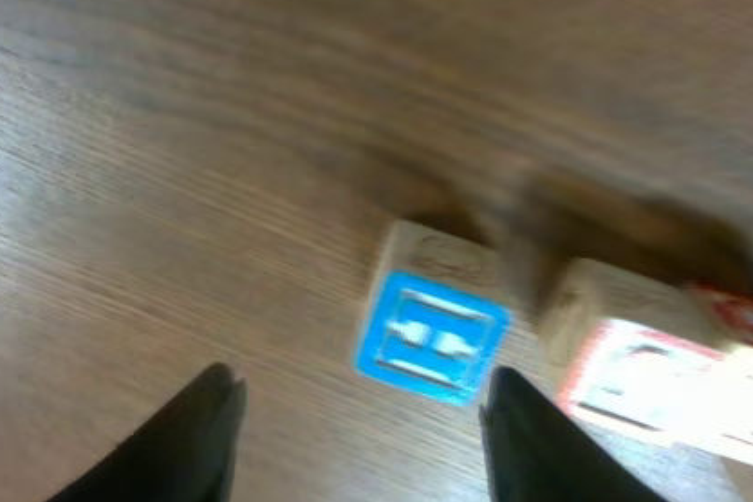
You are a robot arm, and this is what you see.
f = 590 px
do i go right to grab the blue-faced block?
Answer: yes
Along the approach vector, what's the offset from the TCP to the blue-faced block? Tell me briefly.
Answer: 3.5 cm along the approach axis.
